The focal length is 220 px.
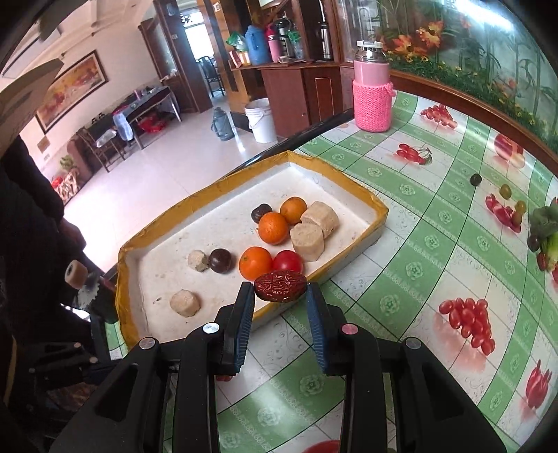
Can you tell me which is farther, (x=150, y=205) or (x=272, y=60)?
(x=150, y=205)

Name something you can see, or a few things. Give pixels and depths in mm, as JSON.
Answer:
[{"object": "green-and-white checked tablecloth", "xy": [412, 265], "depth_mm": 192}, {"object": "knitted pink sleeve", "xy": [371, 101], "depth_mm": 305}, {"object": "white bucket", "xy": [261, 120], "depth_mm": 1676}, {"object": "wrinkled dark-red date", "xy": [280, 286], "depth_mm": 115}, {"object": "red tomato", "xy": [288, 262], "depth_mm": 196}]

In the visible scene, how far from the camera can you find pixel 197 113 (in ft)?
10.08

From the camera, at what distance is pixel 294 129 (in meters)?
1.52

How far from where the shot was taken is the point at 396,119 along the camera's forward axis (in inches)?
15.06

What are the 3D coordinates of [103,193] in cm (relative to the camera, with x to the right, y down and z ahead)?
(-236.2, -53.0, 217.8)

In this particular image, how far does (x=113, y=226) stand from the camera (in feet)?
5.38

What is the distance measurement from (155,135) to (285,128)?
2.70 meters

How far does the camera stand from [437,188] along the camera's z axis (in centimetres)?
24.5

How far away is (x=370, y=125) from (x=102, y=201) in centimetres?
292.9

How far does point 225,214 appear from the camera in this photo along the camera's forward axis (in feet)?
0.94

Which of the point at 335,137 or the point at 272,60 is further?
the point at 272,60

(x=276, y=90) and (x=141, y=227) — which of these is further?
(x=141, y=227)

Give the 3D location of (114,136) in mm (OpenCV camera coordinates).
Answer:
(-2632, -1557, 2451)

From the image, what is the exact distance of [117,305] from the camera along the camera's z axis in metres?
0.18

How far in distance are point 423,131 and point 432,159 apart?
112 mm

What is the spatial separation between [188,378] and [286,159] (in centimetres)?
30.5

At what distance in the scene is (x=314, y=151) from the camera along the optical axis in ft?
1.12
